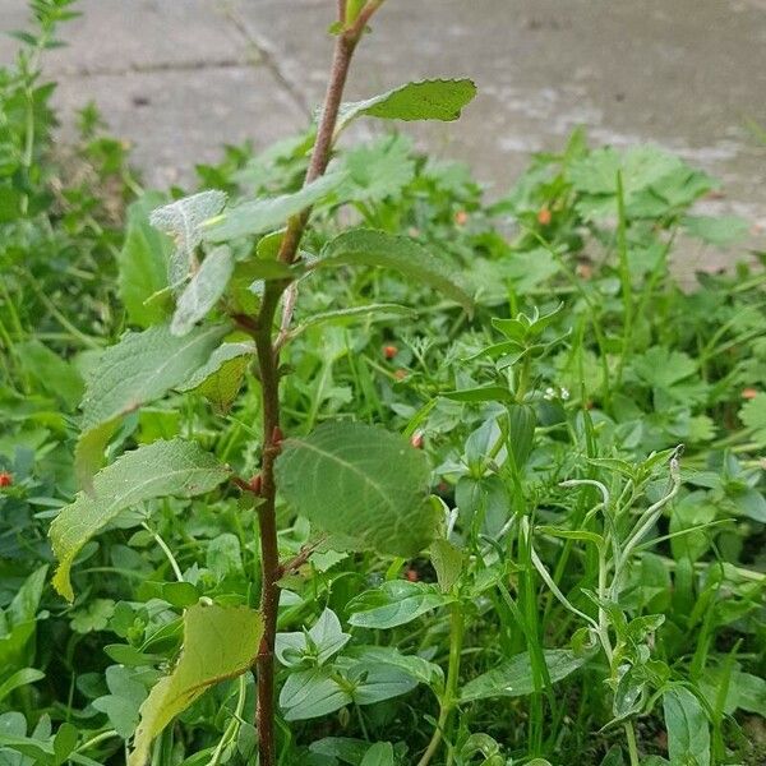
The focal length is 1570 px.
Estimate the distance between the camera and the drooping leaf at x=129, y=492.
0.484 m

